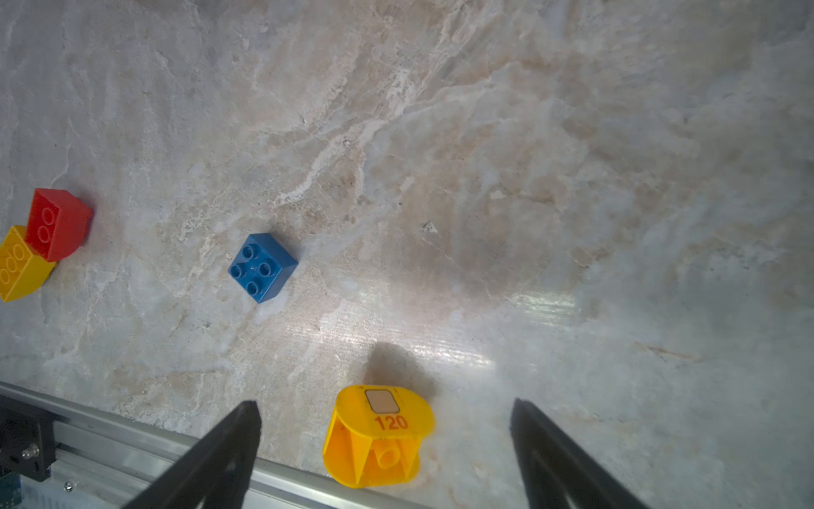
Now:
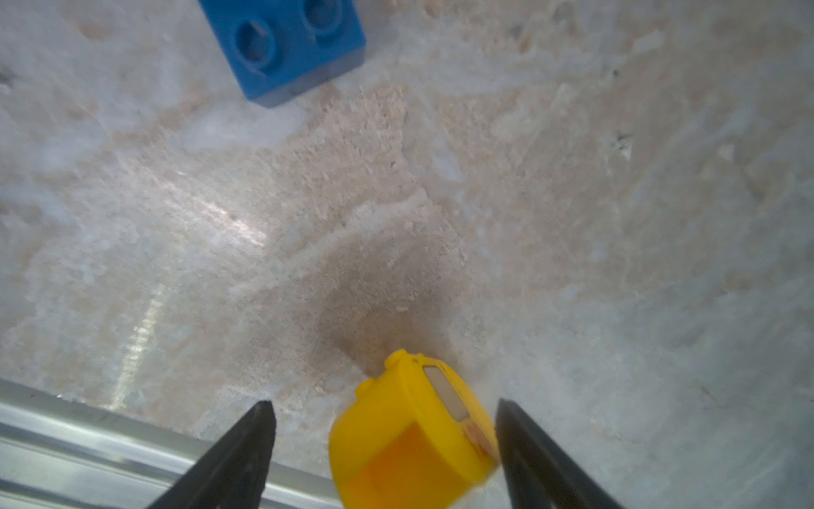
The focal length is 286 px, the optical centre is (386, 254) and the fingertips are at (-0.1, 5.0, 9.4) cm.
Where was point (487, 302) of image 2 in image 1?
[408, 340]
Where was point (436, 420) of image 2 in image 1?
[355, 416]
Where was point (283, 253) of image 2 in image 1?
[301, 352]
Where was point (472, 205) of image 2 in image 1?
[369, 294]
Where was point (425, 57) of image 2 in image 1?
[318, 248]
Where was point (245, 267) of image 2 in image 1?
[290, 364]
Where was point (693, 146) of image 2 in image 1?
[472, 204]
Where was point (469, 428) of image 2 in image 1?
[388, 416]
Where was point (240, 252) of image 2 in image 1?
[285, 358]
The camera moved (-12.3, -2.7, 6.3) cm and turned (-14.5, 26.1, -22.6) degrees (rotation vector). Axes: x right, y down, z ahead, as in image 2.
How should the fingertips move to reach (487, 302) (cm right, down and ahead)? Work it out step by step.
Same point in image 1: (408, 340)
Lens distortion: small
With the camera's turn undone = (408, 340) rotated by (14.5, -26.1, 22.6) degrees = (254, 245)
Disparity in x = 254 - 487 = -233 px
Pixels from centre = 254 - 386 = -132 px
Depth = (focal length * move right - pixels from centre * move ahead) / disparity = (286 * (-12.3) - (-132) * 6.3) / (-233) = (-3517.8 - (-831.6)) / (-233) = -2686.2 / (-233) = 11.5 cm
Right of the camera = (x - centre x) * depth / focal length = (487 - 386) * 11.5 / 286 = 4.1 cm
Down from the camera = (y - centre y) * depth / focal length = (302 - 254) * 11.5 / 286 = 1.9 cm
From the fingertips = (right, down, depth) - fingertips = (4.1, 1.9, 11.5) - (-0.1, 5.0, 9.4) = (4.2, -3.1, 2.1) cm
Between the fingers? no
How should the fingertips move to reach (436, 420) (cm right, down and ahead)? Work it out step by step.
Same point in image 1: (355, 416)
Lens distortion: small
With the camera's turn undone = (355, 416) rotated by (14.5, -26.1, 22.6) degrees = (163, 302)
Disparity in x = 163 - 436 = -273 px
Pixels from centre = 163 - 386 = -223 px
Depth = (focal length * move right - pixels from centre * move ahead) / disparity = (286 * (-12.3) - (-223) * 6.3) / (-273) = (-3517.8 - (-1404.9)) / (-273) = -2112.9 / (-273) = 7.7 cm
Right of the camera ~ 1.4 cm
Down from the camera ~ 4.2 cm
From the fingertips = (right, down, depth) - fingertips = (1.4, 4.2, 7.7) - (-0.1, 5.0, 9.4) = (1.5, -0.8, -1.7) cm
Between the fingers? maybe
